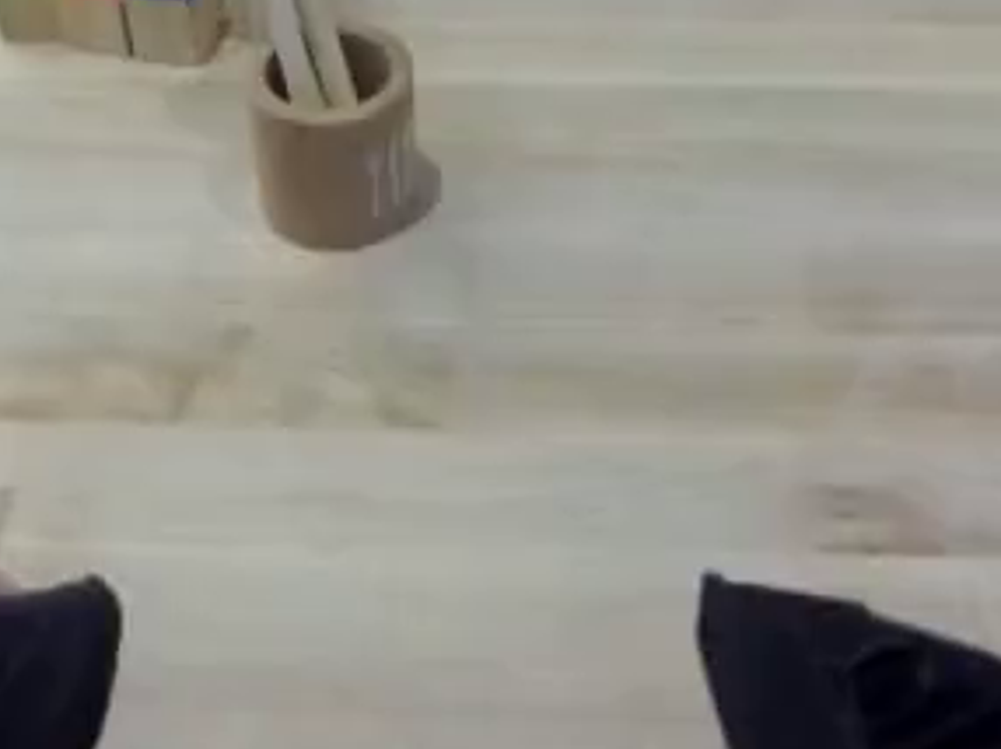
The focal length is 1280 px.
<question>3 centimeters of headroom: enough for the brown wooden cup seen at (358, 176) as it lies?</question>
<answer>no</answer>
